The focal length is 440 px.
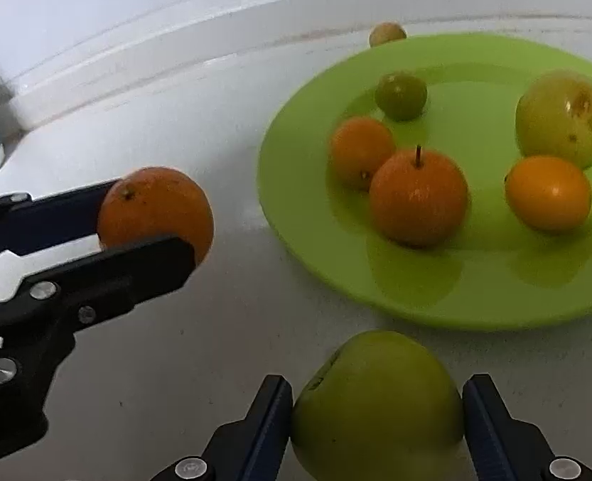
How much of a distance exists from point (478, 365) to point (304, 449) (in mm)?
76

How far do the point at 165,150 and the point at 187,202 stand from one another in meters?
0.175

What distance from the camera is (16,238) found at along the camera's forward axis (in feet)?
0.442

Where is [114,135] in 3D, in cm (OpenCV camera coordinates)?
(-15.2, -8.6, 33.4)

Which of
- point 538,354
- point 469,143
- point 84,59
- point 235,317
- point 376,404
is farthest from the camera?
point 84,59

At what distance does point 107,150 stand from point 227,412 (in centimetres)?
24.3

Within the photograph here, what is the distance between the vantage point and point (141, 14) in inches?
13.65

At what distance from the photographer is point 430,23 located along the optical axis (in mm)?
323

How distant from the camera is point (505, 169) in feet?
0.638

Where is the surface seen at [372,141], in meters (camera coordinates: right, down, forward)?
(0.033, -0.045, 0.191)

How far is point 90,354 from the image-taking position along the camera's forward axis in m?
0.199

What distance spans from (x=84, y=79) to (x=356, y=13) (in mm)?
267

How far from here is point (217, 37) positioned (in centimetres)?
35.2

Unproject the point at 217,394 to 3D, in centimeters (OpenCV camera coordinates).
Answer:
(-3.3, 6.1, 16.8)

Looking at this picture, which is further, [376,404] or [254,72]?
[254,72]

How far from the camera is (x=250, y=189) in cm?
23.9

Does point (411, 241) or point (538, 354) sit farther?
point (411, 241)

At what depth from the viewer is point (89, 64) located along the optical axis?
1.213 ft

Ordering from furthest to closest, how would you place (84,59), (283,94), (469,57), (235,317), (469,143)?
(84,59)
(283,94)
(469,57)
(469,143)
(235,317)

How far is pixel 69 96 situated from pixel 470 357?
0.436 metres

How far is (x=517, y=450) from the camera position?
0.074m

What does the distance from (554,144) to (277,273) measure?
13.7 centimetres

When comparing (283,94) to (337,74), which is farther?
(283,94)
